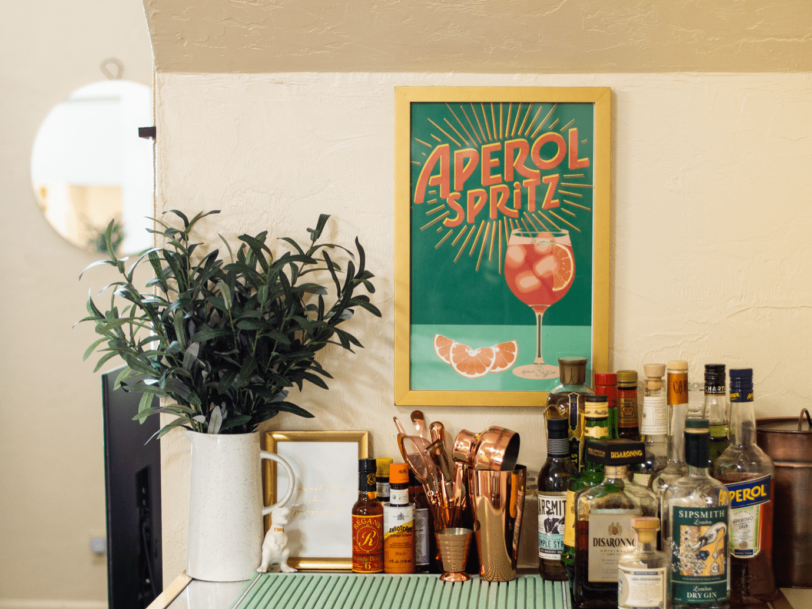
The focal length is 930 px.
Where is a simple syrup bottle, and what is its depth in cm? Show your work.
Location: (553, 499)
Opposite edges: (549, 579), (559, 417)
Size in the image = sqrt((559 - 549)^2 + (579 - 417)^2) = 162 px
Physical size ≈ 21.9 cm
Distance = focal length * physical size / size in the image = 930 * 21.9 / 162 = 125.7 cm
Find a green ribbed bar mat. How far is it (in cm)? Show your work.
Location: (400, 602)
Opposite edges: (237, 599), (567, 602)
Size in the image = sqrt((567 - 237)^2 + (602 - 599)^2) = 330 px
Physical size ≈ 43.0 cm
Distance = focal length * physical size / size in the image = 930 * 43.0 / 330 = 121.2 cm
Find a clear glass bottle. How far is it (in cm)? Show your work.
Location: (747, 497)
Opposite edges: (739, 368), (753, 603)
Size in the image = sqrt((753 - 739)^2 + (603 - 368)^2) = 235 px
Physical size ≈ 30.8 cm
Distance = focal length * physical size / size in the image = 930 * 30.8 / 235 = 121.9 cm
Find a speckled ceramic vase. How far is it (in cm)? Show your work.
Location: (228, 505)
Opposite edges: (220, 579), (234, 435)
Size in the image = sqrt((234 - 220)^2 + (579 - 435)^2) = 145 px
Physical size ≈ 20.4 cm
Distance = focal length * physical size / size in the image = 930 * 20.4 / 145 = 130.8 cm
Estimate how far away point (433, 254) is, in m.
1.405
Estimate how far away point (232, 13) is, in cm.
132.9
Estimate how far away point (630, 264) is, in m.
1.405
